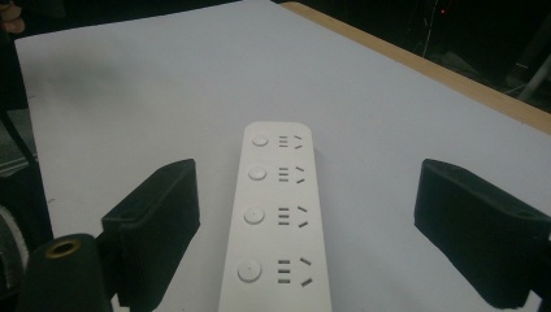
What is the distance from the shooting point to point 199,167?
285mm

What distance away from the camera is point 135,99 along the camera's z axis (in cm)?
36.6

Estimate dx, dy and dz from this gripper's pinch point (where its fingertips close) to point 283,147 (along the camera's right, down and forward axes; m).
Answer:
(-0.001, -0.014, 0.152)

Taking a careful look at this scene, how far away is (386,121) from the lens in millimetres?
355

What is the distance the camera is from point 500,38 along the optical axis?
1622mm

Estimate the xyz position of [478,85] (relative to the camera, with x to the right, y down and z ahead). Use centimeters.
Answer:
(32.4, -11.2, 44.6)

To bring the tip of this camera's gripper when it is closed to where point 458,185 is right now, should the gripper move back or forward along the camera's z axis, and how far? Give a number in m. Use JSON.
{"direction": "back", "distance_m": 0.035}

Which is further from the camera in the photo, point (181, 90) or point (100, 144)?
point (181, 90)

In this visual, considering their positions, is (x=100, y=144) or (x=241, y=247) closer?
(x=241, y=247)

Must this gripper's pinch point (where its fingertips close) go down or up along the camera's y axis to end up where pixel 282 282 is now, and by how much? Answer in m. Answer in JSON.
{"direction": "down", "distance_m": 0.072}

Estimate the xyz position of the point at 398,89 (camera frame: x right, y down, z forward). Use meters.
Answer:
(0.180, -0.098, 0.412)

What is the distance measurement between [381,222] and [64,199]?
281 millimetres

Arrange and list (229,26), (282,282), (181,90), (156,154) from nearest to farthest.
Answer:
1. (282,282)
2. (156,154)
3. (181,90)
4. (229,26)

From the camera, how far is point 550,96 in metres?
1.39

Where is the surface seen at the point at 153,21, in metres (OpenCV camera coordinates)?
(-0.242, -0.269, 0.562)

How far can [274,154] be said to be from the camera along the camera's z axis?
0.26m

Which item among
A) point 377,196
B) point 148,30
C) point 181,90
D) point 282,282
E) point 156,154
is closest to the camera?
point 282,282

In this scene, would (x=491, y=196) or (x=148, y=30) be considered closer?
(x=491, y=196)

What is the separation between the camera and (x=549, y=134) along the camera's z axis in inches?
14.05

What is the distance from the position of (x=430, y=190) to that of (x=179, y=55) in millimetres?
461

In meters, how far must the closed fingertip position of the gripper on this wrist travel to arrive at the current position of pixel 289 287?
0.10

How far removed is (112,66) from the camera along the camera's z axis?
1.388 feet

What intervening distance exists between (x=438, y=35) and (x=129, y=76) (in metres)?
2.05

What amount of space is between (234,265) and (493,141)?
0.34 m

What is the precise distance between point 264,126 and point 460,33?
6.688 ft

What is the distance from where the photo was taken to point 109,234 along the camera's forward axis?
0.06 meters

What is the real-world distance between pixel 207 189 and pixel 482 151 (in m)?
0.31
